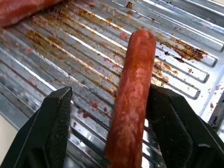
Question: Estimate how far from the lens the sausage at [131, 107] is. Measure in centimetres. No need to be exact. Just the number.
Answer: 9

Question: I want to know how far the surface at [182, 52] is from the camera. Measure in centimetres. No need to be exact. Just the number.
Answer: 12

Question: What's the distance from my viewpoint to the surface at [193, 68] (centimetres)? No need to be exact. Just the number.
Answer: 11

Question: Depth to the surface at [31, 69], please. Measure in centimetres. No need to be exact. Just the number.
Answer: 12

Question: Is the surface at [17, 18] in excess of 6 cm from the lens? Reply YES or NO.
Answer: YES.

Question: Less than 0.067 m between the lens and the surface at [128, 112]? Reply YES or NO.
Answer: NO.

